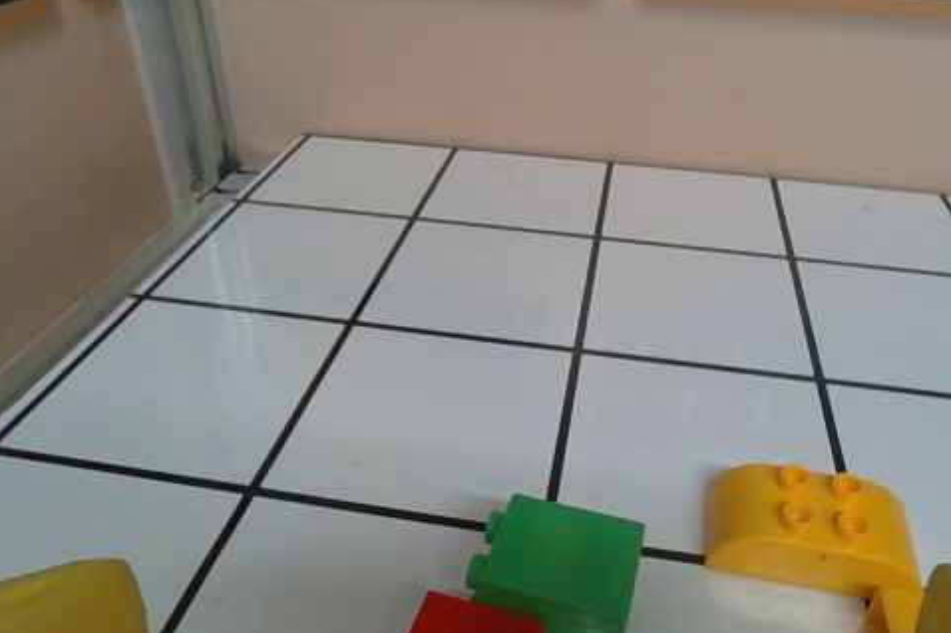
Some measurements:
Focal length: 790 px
Sliding the green lego at (564,586) toward the rounded yellow lego at (812,530)? Push it left or right, as the camera sees it? right
To approach the green lego at (564,586) from the side facing the rounded yellow lego at (812,530), do I come in from the left or right, in the camera view? right
